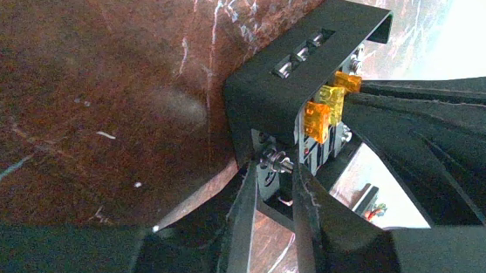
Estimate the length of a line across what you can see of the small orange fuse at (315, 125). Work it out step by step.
Real span ~ 1.4 cm
Endpoints: (314, 139), (318, 103)
Span in the image = sqrt((318 - 314)**2 + (139 - 103)**2) = 36 px
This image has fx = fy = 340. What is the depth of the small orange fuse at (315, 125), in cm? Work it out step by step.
Depth = focal length * real span / span in the image = 340 * 1.4 / 36 = 13.2 cm
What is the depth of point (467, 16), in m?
0.540
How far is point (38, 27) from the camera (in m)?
0.068
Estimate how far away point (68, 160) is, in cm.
8.5
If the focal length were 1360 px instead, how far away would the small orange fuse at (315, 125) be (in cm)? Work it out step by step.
Depth = focal length * real span / span in the image = 1360 * 1.4 / 36 = 52.9 cm
